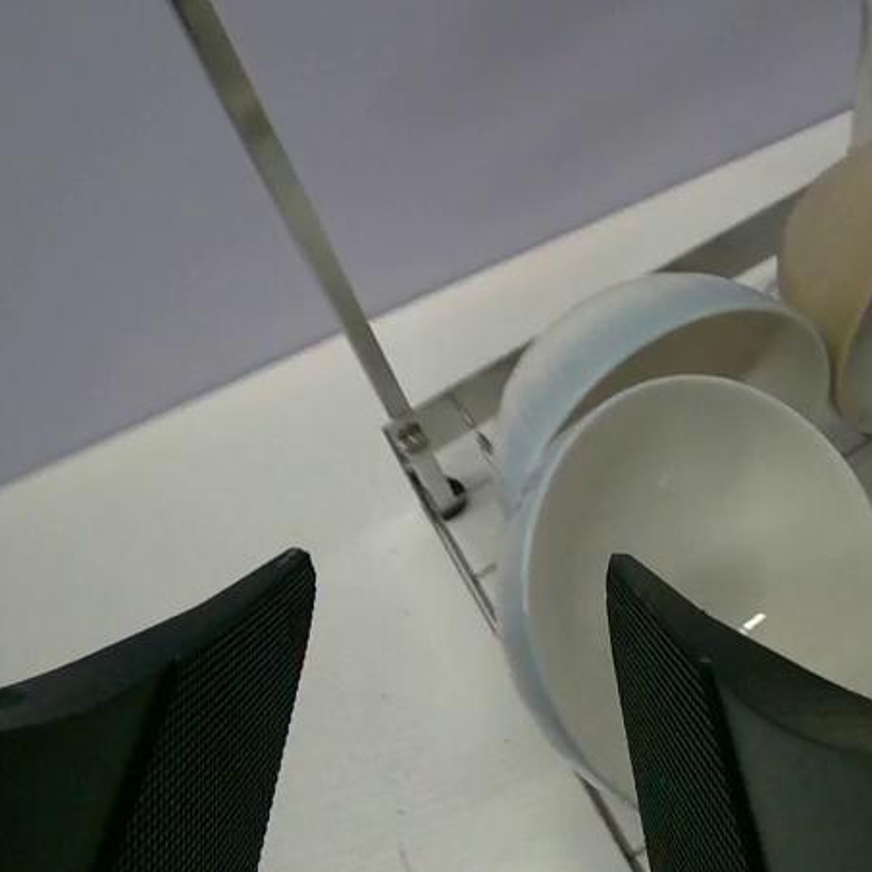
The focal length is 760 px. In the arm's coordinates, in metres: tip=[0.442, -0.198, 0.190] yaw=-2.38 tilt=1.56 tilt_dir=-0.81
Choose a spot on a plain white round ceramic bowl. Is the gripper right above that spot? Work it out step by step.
Plain white round ceramic bowl: at (657, 326)
Spot straight below the gripper: (596, 800)
Offset right in the picture ~ 0.047 m
Offset up in the picture ~ 0.085 m
Picture right, in the arm's axes = (cos(yaw), sin(yaw)) = (cos(-2.38), sin(-2.38)) = (-0.724, -0.690)
Picture up, in the arm's axes = (-sin(yaw), cos(yaw)) = (0.690, -0.724)
Move = offset right * picture right + offset up * picture up = 0.047 * (-0.724, -0.690) + 0.085 * (0.690, -0.724) = (0.025, -0.094) m
Goal = tip + move = (0.442, -0.198) + (0.025, -0.094) = (0.467, -0.292) m
Distance to move = sqrt(0.025**2 + (-0.094)**2) = 0.097 m
Lined up (within 0.02 m)? 0.097 >= 0.02, so no
